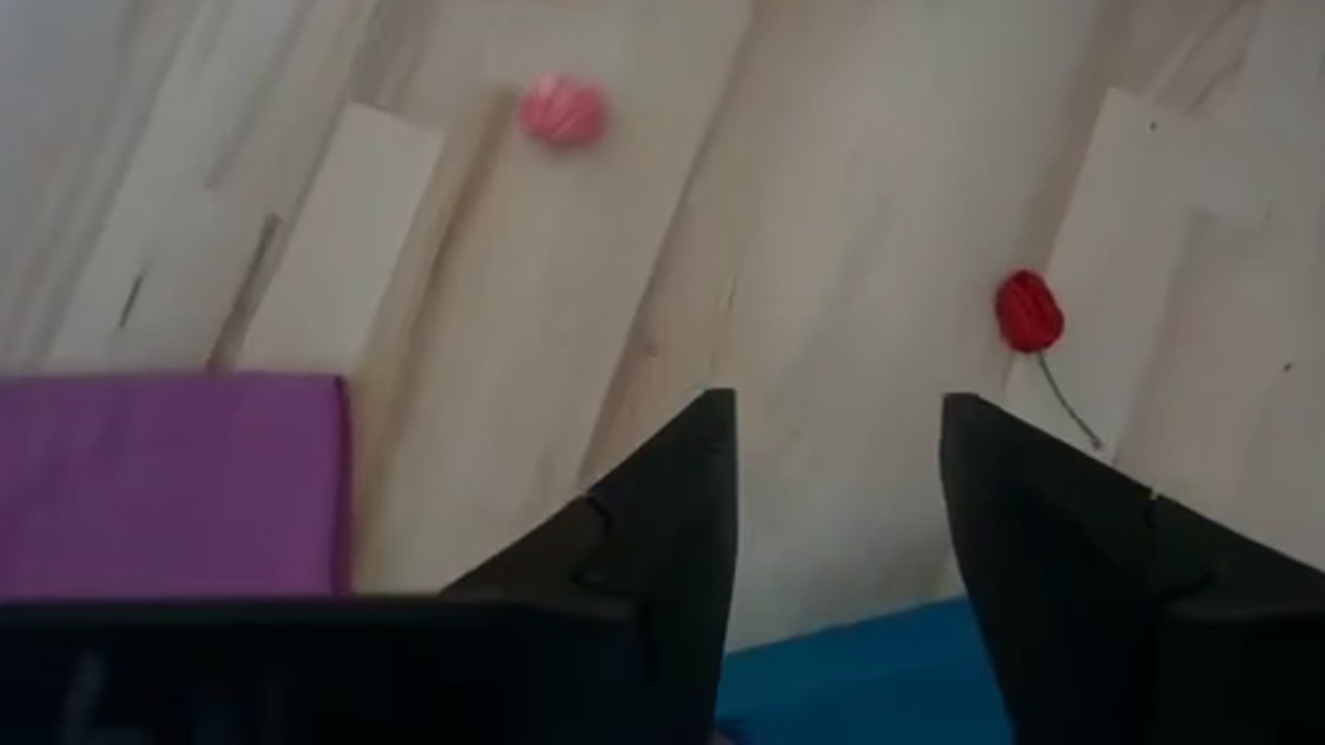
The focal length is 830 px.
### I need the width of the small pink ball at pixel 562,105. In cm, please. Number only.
3.2

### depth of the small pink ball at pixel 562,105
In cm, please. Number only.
30.8

